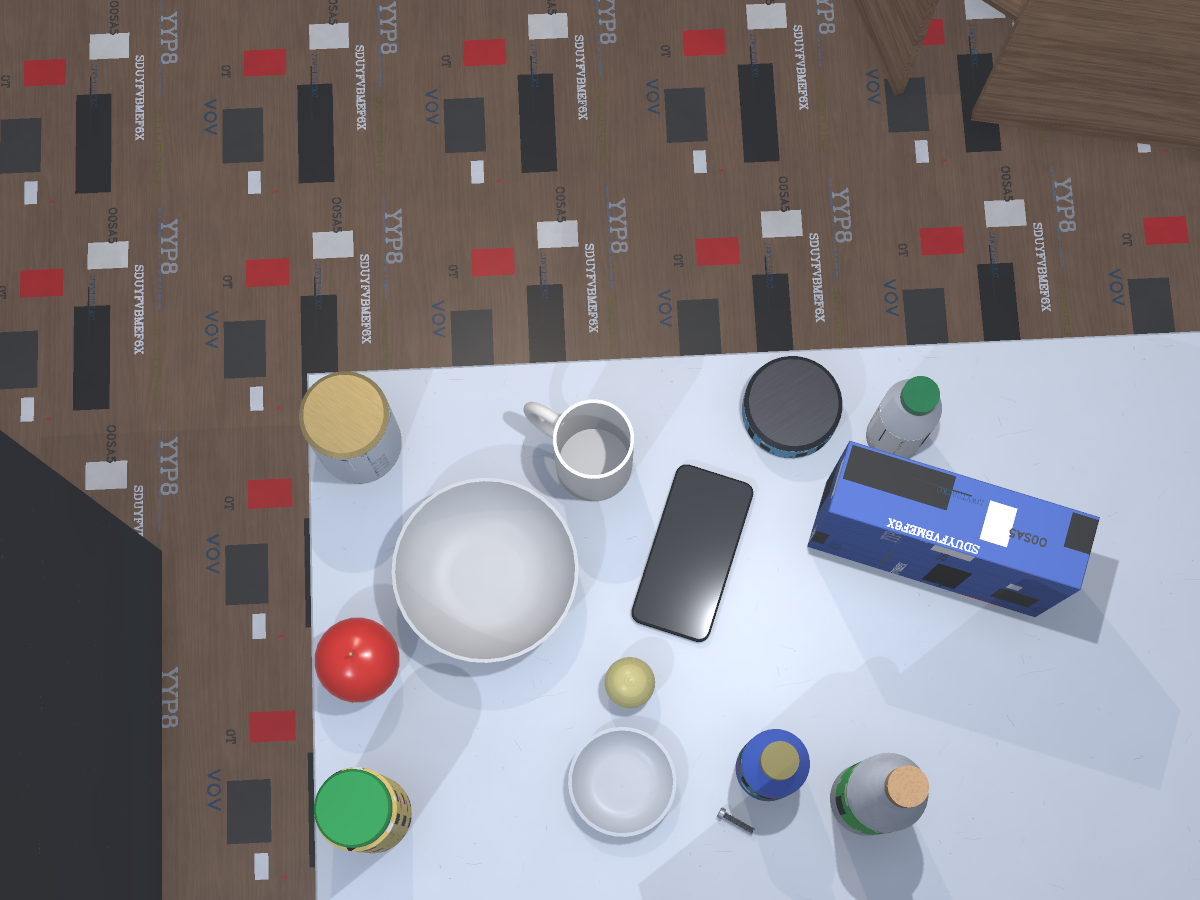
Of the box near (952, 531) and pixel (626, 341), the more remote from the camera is pixel (626, 341).
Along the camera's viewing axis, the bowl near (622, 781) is 1.62 meters out.
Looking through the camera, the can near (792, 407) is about 1.65 meters away.
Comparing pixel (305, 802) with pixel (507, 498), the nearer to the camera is pixel (507, 498).
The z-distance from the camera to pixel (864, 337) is 2.65 meters.
